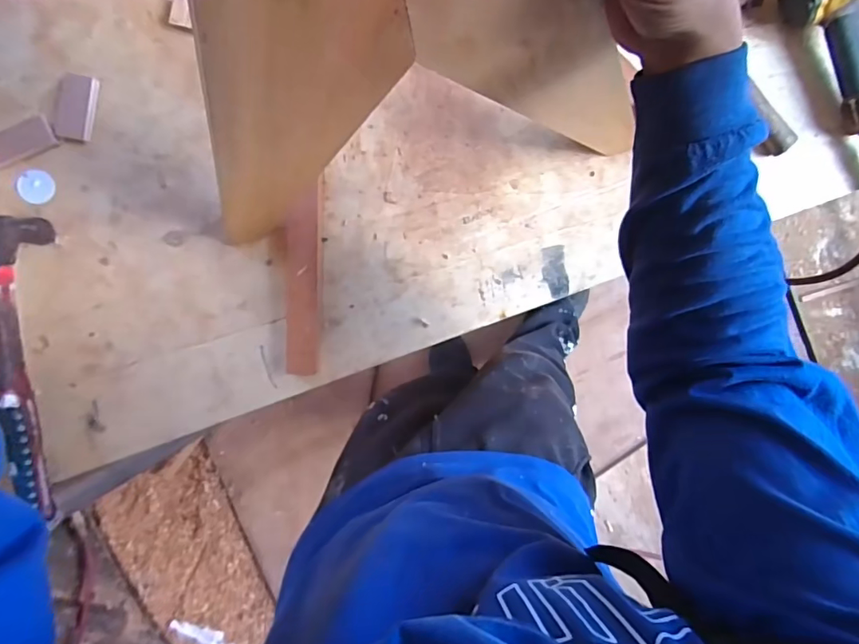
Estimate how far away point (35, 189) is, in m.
0.534
